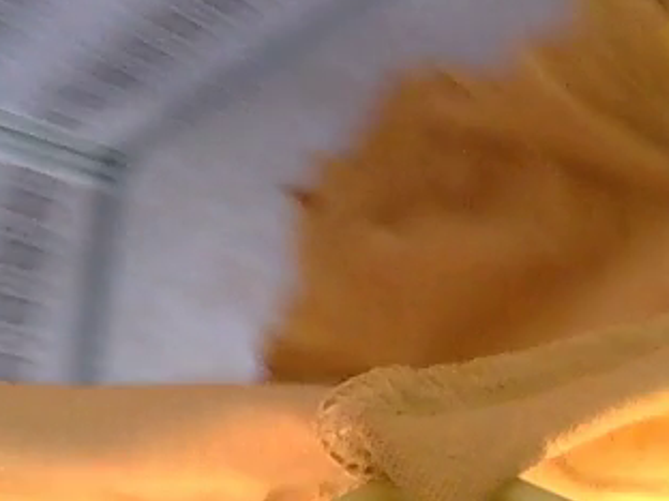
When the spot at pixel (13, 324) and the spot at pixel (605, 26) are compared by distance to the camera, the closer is the spot at pixel (605, 26).
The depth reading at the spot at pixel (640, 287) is 38.9 centimetres.
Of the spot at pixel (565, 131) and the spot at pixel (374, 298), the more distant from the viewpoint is the spot at pixel (374, 298).
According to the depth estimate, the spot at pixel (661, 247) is 38.7 centimetres from the camera.
